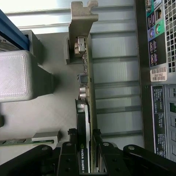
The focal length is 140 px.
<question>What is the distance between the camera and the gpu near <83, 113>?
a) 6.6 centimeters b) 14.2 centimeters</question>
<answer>b</answer>
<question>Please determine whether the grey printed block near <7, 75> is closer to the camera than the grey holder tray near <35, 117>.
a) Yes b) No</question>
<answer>a</answer>
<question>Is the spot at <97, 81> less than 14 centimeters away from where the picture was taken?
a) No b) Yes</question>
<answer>a</answer>
